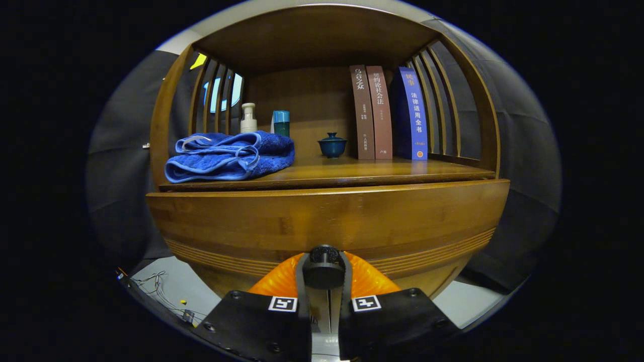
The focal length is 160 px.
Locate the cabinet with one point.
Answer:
[166, 125]

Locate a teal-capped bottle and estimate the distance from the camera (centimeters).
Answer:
(281,123), 34.3 centimeters

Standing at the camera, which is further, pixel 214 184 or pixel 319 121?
pixel 319 121

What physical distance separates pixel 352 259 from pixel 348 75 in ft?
1.846

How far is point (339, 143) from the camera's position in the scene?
37.2cm

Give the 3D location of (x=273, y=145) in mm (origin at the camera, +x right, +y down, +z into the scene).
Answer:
(-75, -70, 223)

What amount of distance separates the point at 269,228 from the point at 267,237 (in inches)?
0.47

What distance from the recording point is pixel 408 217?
140 mm

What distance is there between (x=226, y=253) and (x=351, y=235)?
0.144 m

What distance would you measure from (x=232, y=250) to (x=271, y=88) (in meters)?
0.534

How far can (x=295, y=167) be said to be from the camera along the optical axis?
0.831ft

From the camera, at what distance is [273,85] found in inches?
16.62

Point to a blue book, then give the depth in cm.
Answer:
[413, 115], 28.5 cm

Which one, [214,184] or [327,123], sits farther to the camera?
[327,123]

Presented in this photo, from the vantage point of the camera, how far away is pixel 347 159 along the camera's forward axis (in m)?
0.345

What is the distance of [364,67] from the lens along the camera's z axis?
0.277 metres

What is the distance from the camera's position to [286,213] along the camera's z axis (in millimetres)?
139

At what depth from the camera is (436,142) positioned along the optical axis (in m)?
0.324

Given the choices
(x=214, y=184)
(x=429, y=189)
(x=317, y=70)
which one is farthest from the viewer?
(x=317, y=70)

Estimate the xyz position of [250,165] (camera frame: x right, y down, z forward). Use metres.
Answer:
(-0.081, -0.027, 0.163)

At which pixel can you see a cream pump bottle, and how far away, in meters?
(248, 118), 0.343 meters

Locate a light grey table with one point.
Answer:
[171, 286]
